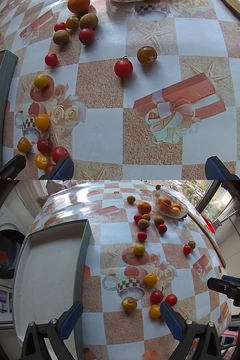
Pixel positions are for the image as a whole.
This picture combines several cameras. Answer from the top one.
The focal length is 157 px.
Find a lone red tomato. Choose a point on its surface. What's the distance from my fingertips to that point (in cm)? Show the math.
Where the fingertips would meet: pixel (139, 156), depth ≈ 12.9 cm
Lone red tomato: pixel (123, 68), depth ≈ 16.7 cm
Forward = object depth - fingertip depth = 16.7 - 12.9 = 3.8 cm
Right of the fingertips ≈ -1.7 cm
Down from the fingertips ≈ -8.6 cm
Total distance = sqrt(forward^2 + right^2 + down^2) = sqrt(3.8^2 + (-1.7)^2 + (-8.6)^2) = 9.6 cm
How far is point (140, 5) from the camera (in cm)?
19.6
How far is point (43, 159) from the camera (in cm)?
17.5
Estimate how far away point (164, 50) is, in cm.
18.0
